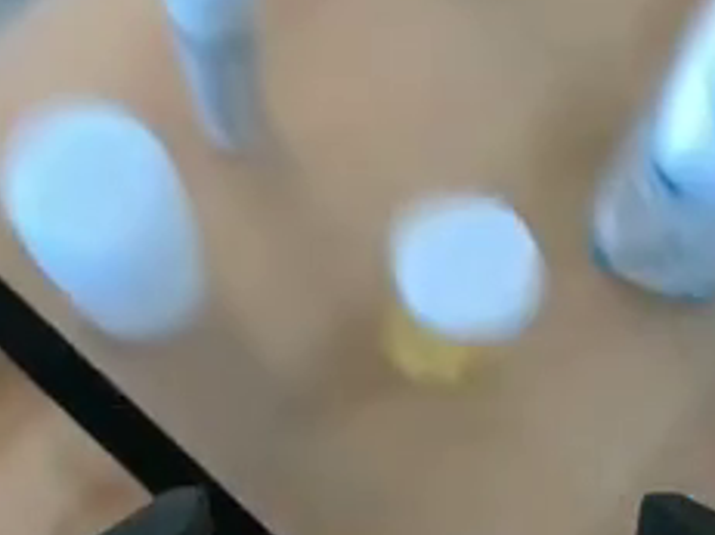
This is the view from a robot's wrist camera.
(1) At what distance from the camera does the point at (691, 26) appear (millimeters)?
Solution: About 270 mm
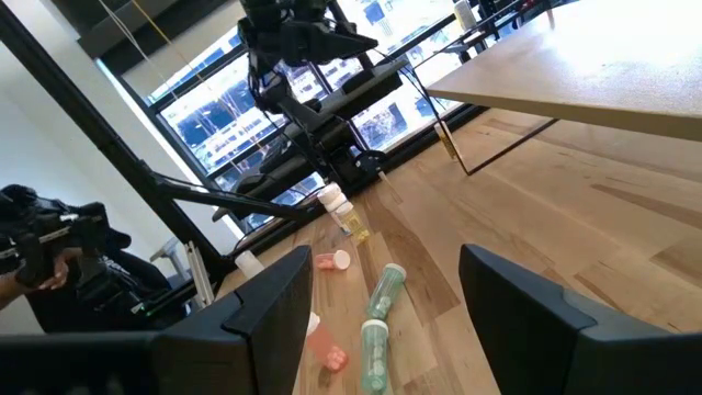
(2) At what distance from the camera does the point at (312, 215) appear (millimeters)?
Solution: About 773 mm
